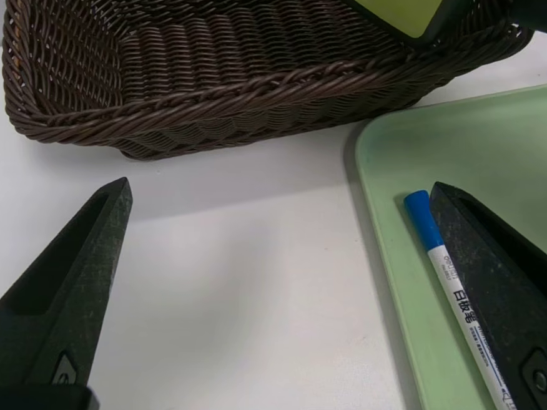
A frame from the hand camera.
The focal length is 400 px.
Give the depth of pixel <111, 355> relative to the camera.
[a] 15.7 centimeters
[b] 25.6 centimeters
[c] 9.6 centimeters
b
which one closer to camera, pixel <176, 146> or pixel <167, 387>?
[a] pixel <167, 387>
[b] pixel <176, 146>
a
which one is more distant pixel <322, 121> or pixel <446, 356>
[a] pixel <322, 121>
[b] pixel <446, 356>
a
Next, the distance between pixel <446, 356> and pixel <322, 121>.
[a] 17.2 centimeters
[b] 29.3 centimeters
a
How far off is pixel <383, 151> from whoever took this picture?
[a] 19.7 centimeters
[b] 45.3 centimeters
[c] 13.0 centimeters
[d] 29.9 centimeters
d
